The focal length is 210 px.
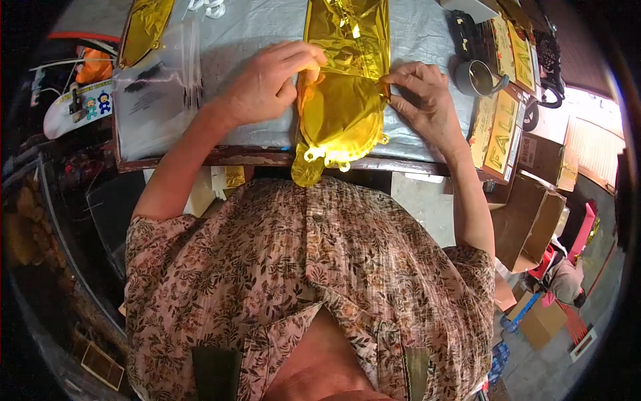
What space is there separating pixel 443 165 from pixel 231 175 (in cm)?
89.3

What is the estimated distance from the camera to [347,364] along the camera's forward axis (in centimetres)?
13.5

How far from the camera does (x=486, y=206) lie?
252 mm

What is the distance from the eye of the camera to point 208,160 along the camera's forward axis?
295 mm

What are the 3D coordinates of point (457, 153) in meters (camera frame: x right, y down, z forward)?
(0.199, -0.065, 0.235)

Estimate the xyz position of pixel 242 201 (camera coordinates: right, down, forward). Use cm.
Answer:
(-12.3, 0.2, 33.2)

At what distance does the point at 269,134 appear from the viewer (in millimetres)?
291

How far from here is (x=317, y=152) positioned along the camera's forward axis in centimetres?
26.3

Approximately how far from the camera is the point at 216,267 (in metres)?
0.20

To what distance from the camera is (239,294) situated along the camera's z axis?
171mm

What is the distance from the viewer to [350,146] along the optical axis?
271 millimetres

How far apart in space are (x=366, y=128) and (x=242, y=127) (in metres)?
0.18

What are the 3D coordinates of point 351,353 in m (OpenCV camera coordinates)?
(0.031, 0.136, 0.144)

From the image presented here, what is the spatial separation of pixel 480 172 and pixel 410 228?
0.20 meters

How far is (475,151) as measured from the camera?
292 mm
